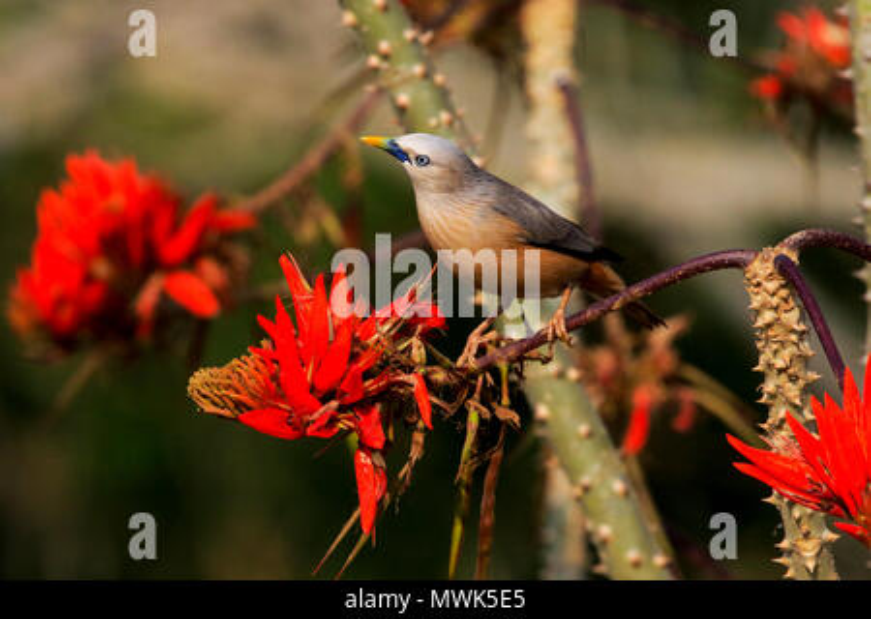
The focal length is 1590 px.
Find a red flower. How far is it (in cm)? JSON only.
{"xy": [324, 374], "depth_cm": 80.7}
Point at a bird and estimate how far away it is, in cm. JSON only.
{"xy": [504, 223], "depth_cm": 88.6}
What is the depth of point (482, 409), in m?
0.824
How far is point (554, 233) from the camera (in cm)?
92.2
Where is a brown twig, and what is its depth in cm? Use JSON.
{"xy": [624, 298], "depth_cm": 79.0}
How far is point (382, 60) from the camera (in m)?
1.078
